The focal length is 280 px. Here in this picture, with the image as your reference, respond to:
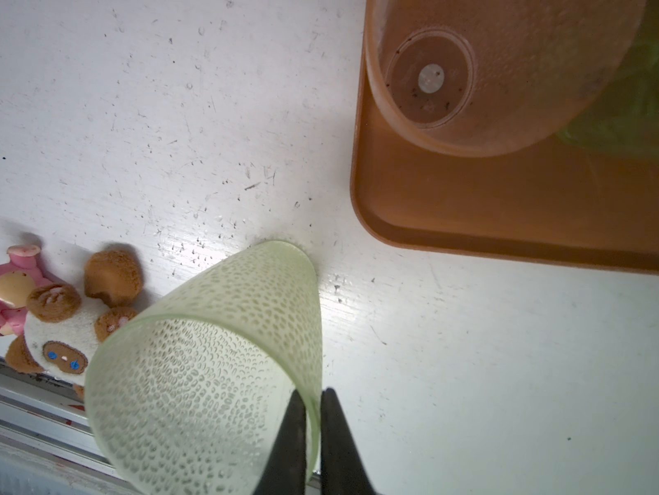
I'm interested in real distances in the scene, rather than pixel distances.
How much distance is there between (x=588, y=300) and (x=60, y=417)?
1.457 feet

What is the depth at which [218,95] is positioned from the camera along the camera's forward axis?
0.17 metres

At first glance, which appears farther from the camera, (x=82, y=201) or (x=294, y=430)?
(x=82, y=201)

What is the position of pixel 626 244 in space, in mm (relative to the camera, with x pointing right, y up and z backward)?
(175, 2, -175)

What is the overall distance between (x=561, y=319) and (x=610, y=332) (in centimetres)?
3.2

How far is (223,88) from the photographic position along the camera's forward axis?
0.16 metres

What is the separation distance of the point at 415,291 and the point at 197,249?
15.6 centimetres

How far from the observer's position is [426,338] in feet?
0.67

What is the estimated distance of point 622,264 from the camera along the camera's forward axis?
0.569 ft

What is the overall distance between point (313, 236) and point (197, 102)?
10.7 centimetres

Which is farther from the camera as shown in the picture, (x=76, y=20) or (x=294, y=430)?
(x=76, y=20)

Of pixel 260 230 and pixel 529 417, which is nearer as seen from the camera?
pixel 260 230

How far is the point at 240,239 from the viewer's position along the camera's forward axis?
0.19m

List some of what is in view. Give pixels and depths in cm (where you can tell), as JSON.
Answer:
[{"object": "orange-brown tray", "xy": [519, 205], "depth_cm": 17.1}, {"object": "pale green dotted glass", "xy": [210, 364]}]

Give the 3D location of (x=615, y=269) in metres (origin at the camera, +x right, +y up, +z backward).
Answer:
(0.164, -0.012, -0.170)

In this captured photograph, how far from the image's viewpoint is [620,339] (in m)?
0.20

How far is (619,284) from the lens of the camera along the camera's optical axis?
18.5cm

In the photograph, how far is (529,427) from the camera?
21.9 centimetres
